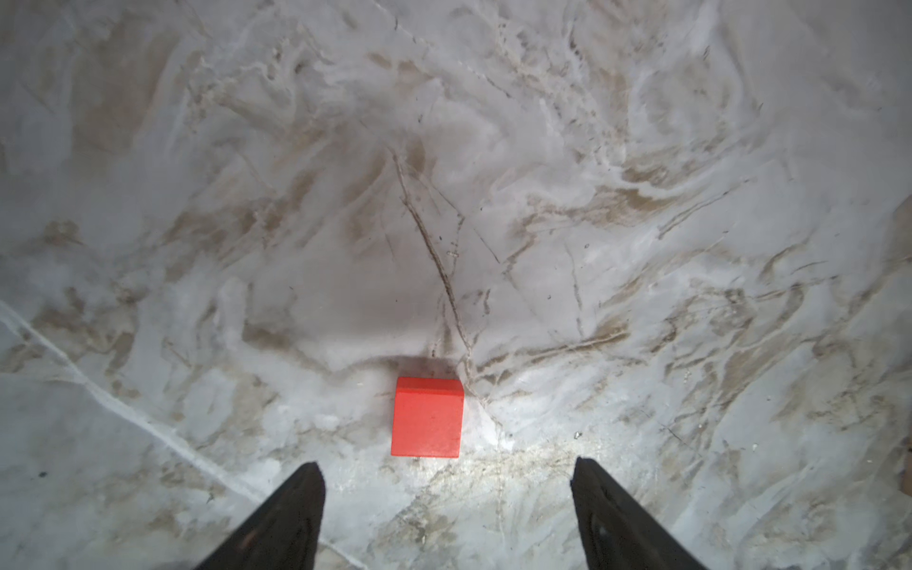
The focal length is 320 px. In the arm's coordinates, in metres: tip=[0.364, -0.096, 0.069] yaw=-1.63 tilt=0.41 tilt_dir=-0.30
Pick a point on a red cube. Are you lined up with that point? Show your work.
Red cube: pixel (428, 417)
Where the gripper would land: (436, 415)
Gap right in the image ≈ -0.004 m
Gap up in the image ≈ 0.000 m
Image right, in the arm's axes = (cos(yaw), sin(yaw)) = (cos(-1.63), sin(-1.63)) = (-0.059, -0.998)
Image up, in the arm's axes = (-sin(yaw), cos(yaw)) = (0.998, -0.059)
Move = gap right × image right + gap up × image up = -0.004 × (-0.059, -0.998) + 0.000 × (0.998, -0.059) = (0.000, 0.004) m
New position = tip + move = (0.364, -0.096) + (0.000, 0.004) = (0.364, -0.092) m
Length of the move = √(0.000² + 0.004²) = 0.004 m
Lined up (within 0.02 m)? 0.004 < 0.02, so yes
